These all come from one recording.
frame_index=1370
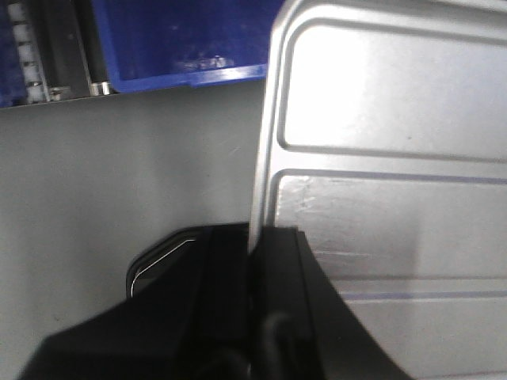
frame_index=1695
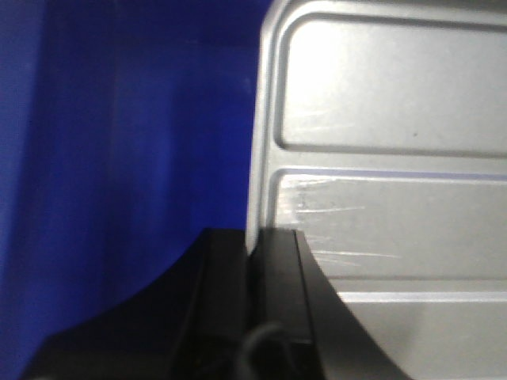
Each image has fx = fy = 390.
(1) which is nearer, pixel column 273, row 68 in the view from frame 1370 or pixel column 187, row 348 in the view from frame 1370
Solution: It's pixel column 187, row 348 in the view from frame 1370.
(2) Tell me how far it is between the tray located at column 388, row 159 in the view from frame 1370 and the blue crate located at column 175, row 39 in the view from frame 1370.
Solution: It's about 70.4 cm.
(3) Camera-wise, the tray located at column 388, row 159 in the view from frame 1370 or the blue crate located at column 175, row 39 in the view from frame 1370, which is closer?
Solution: It looks like the tray is nearer.
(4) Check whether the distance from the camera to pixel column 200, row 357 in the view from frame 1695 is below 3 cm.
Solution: no
